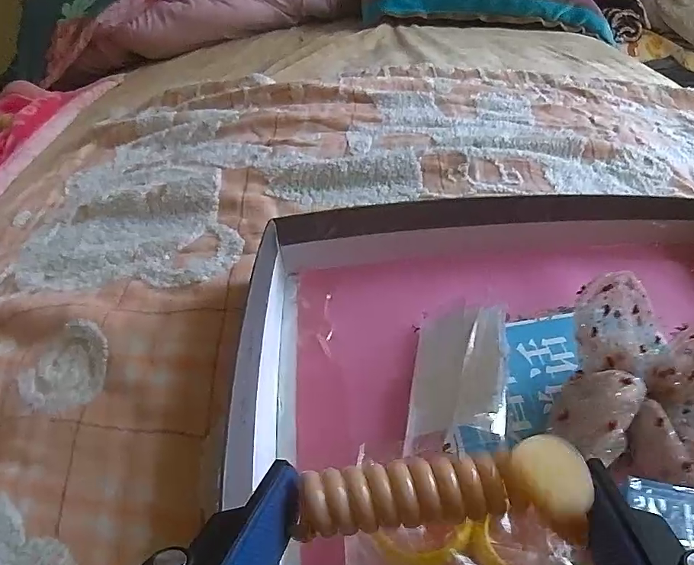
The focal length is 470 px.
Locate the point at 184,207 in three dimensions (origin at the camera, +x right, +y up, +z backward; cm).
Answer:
(-13.0, 6.2, -35.7)

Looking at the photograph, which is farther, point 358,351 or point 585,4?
point 585,4

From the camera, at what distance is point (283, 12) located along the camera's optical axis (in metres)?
1.04

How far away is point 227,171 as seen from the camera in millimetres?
384

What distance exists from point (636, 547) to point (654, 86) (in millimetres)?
700

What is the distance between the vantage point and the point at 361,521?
0.316 feet

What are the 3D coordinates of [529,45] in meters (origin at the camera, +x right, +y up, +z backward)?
(0.331, 0.482, -0.796)

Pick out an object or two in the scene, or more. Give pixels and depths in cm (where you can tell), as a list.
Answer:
- quilted peach bedspread (77, 339): 25.0 cm
- blue printed card (537, 374): 19.7 cm
- shallow box (252, 354): 19.4 cm
- sheer dotted fabric bow (625, 392): 15.3 cm
- clear plastic sleeve (462, 361)

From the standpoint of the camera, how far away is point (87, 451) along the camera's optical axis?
7.66 inches

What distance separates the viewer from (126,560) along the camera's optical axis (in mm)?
152

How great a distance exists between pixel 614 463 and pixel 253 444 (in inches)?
5.45

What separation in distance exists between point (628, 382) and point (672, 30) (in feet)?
5.51

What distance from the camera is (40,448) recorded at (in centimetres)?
19.9

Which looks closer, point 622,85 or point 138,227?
point 138,227

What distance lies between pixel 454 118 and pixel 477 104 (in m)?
0.06

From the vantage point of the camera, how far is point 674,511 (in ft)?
0.38

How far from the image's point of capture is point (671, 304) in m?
0.22

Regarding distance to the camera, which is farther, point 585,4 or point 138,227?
point 585,4
